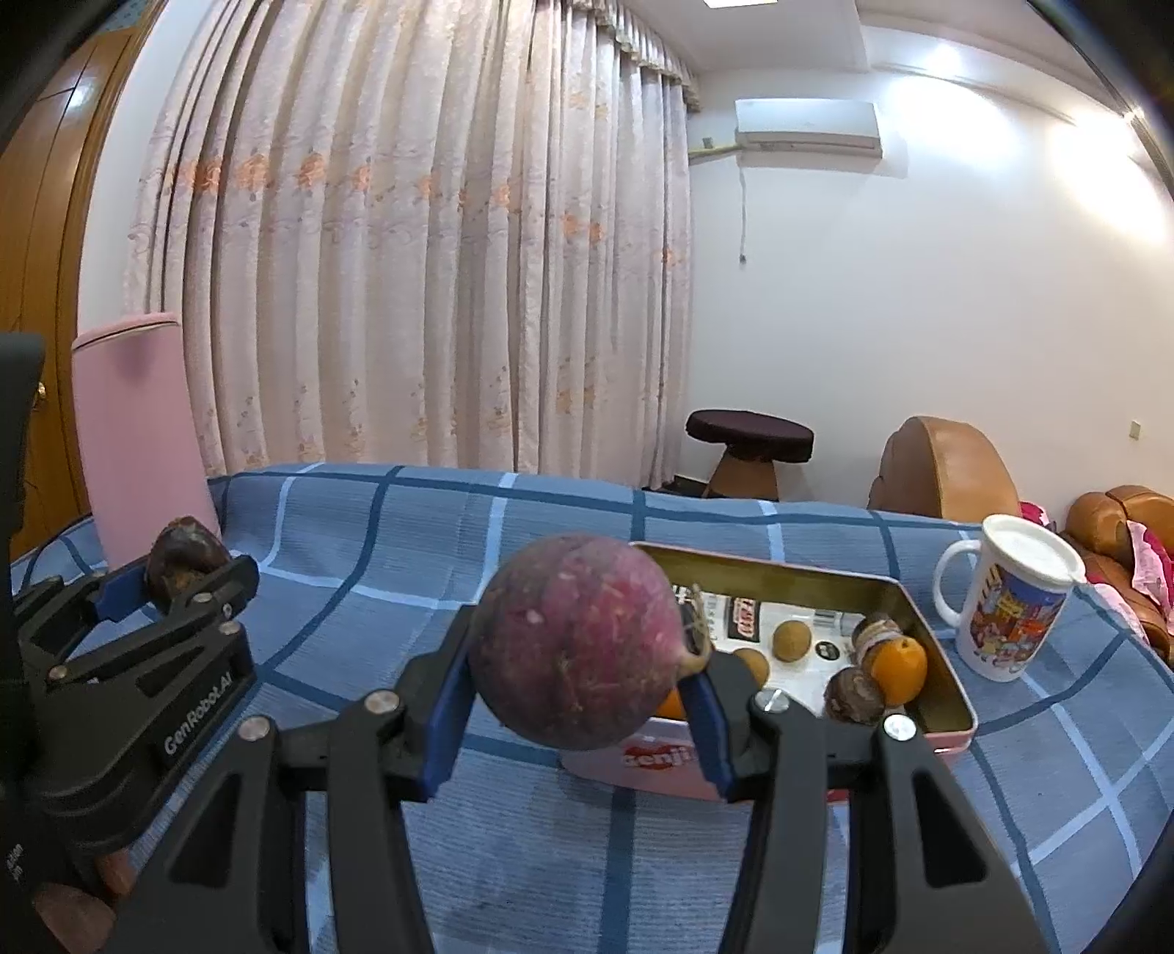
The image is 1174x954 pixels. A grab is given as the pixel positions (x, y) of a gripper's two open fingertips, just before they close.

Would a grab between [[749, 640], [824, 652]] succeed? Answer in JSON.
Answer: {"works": true}

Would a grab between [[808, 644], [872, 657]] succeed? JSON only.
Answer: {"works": false, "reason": "finger_hits_object"}

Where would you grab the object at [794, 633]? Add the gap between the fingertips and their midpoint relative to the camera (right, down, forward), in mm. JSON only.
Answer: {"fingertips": [[744, 638], [831, 661]], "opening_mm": 61, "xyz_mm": [135, 93, 249]}

